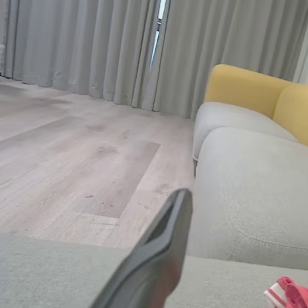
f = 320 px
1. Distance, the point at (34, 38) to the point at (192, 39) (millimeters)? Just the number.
1511
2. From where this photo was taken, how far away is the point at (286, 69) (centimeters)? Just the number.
335.4
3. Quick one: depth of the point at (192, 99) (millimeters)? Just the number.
3559
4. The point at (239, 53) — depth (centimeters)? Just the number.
338.4
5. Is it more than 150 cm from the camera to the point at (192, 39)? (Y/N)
Y
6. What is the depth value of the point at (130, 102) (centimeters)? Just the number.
363.8
